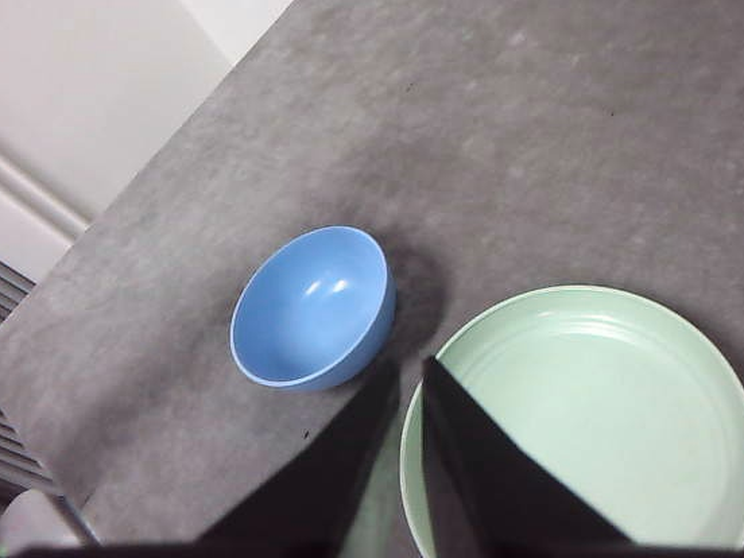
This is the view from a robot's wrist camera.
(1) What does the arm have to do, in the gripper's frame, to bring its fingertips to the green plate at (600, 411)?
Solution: right by 11.4 cm / down by 15.9 cm / forward by 19.6 cm
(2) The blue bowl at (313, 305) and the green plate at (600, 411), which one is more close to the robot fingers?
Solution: green plate
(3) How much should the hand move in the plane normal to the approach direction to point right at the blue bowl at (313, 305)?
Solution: left by 8.0 cm / down by 17.1 cm
